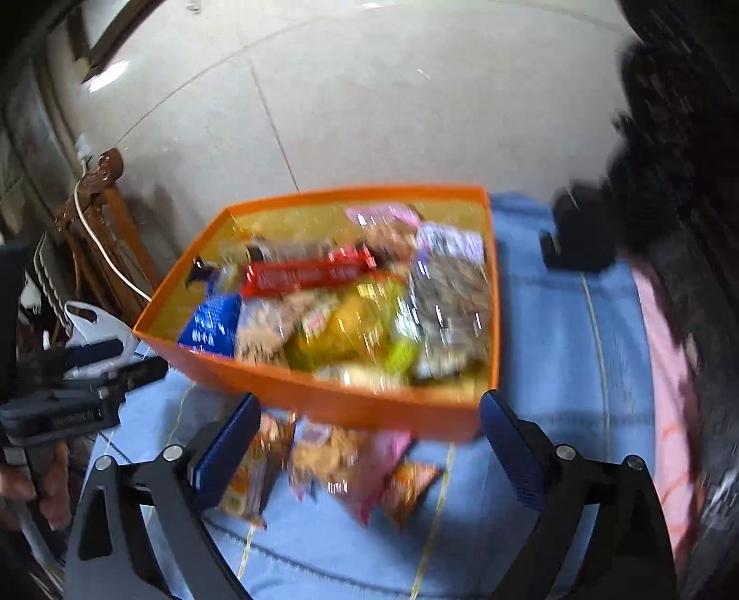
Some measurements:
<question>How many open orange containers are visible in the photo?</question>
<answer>One container.</answer>
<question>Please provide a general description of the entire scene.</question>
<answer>An open orange container filled with assorted packaged items rests on a blue cloth, with a few more packages lying in front of it. Dark gripper jaws extend into view from the bottom, and another dark device is visible at the left beside a hand. A pale floor and a carved wooden object appear in the background.</answer>
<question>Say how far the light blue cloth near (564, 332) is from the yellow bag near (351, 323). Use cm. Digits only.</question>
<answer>22.5</answer>
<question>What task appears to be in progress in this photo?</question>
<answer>Packaged items appear to be being moved into or out of an open container with a gripper.</answer>
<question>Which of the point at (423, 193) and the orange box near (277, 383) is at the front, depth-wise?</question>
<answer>orange box near (277, 383)</answer>
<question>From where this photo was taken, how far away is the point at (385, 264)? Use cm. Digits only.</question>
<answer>28.2</answer>
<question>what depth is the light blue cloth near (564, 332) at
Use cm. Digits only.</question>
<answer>25.0</answer>
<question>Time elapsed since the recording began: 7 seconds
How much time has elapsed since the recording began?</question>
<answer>7 seconds.</answer>
